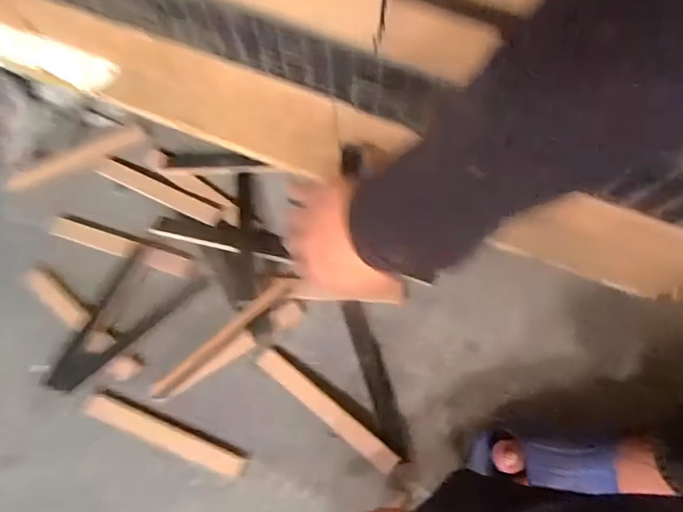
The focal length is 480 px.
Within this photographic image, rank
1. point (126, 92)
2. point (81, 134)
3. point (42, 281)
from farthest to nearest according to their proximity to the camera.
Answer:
point (81, 134)
point (42, 281)
point (126, 92)

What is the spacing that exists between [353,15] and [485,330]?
1.229 feet

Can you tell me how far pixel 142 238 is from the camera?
22.22 inches

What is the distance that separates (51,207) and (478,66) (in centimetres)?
51.7

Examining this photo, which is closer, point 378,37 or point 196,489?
point 378,37

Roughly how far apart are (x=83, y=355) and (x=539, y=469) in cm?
47.1

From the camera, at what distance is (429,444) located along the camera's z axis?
50.1cm

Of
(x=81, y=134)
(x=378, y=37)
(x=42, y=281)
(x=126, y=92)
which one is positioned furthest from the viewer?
(x=81, y=134)

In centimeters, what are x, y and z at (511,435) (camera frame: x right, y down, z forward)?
(16.0, 16.8, 45.0)

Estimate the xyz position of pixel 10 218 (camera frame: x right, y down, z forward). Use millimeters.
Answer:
(-389, -44, 565)

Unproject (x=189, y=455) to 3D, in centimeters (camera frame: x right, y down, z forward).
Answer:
(-15.4, 20.3, 49.0)

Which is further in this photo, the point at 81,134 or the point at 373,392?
the point at 81,134

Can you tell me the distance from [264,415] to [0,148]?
452 millimetres

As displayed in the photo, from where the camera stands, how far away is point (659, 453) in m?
0.404

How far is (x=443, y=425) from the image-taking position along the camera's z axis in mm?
512

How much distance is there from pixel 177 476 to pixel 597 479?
0.404m

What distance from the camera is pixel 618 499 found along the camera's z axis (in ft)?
0.928

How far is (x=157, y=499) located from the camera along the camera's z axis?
0.494 metres

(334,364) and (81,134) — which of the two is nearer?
(334,364)

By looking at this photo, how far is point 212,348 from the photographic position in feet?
1.638

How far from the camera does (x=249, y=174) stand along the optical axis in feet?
1.916

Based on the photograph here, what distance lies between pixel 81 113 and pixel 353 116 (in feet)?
1.252

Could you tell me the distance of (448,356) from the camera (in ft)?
1.768
